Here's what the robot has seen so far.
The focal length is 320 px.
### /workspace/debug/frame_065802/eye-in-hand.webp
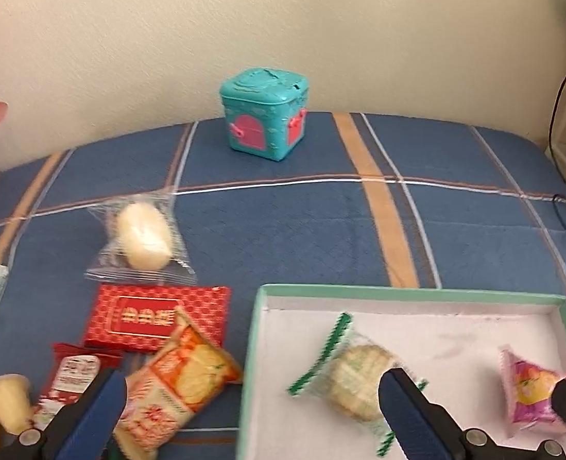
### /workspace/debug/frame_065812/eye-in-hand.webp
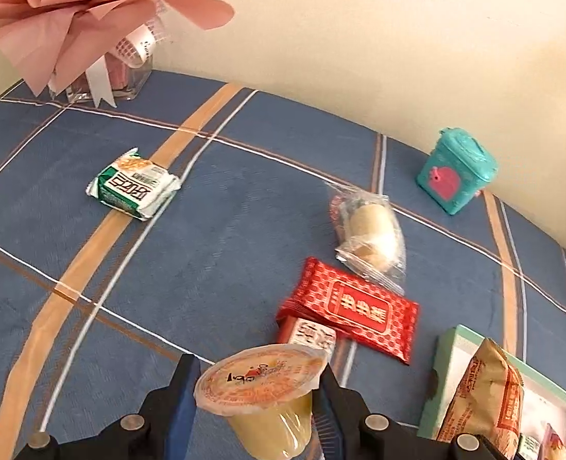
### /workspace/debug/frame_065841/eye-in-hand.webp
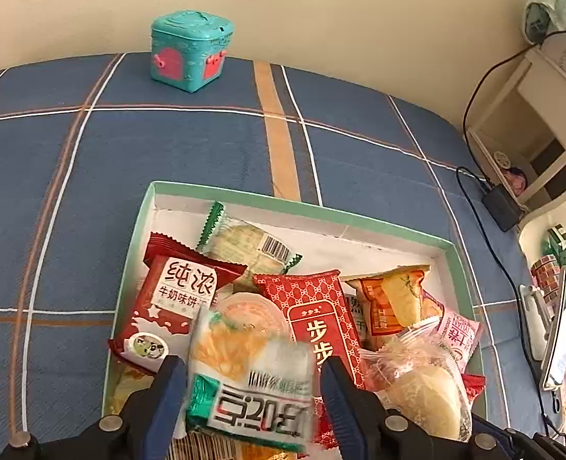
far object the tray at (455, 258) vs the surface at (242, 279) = the tray at (455, 258)
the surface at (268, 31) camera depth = 0.43 m
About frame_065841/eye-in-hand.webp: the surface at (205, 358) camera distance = 0.12 m
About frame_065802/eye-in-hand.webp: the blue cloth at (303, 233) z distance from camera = 0.28 m
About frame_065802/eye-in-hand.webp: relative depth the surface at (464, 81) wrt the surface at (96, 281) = 0.18 m
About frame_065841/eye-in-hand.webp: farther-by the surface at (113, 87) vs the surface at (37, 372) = 0.17 m
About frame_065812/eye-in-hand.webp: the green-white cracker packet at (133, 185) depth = 0.26 m
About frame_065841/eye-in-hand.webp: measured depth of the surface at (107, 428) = 0.06 m
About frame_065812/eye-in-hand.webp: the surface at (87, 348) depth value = 0.19 m
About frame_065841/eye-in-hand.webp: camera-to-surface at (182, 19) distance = 0.29 m
